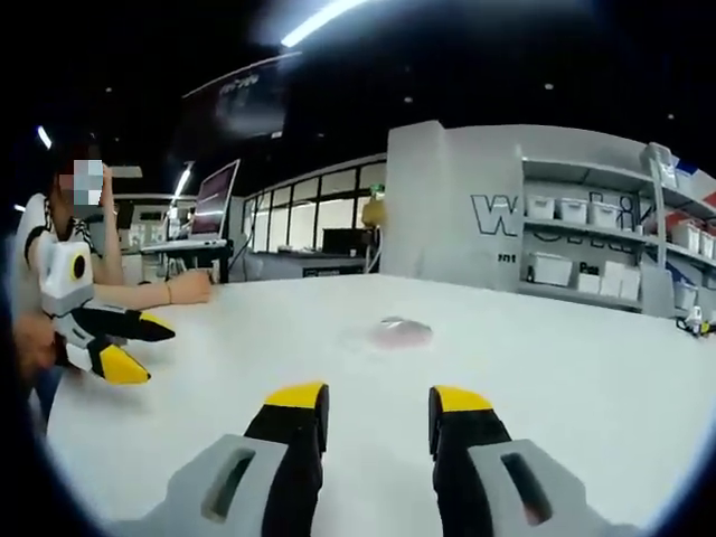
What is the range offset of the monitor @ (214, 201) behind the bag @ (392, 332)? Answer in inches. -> 11.1
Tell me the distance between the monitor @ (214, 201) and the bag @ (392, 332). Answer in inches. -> 26.9
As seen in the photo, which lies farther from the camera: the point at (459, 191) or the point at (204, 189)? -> point at (459, 191)
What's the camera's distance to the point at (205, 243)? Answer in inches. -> 20.4
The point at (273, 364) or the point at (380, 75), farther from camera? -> point at (380, 75)
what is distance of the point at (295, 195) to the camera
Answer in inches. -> 190.0
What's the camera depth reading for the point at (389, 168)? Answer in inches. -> 114.3
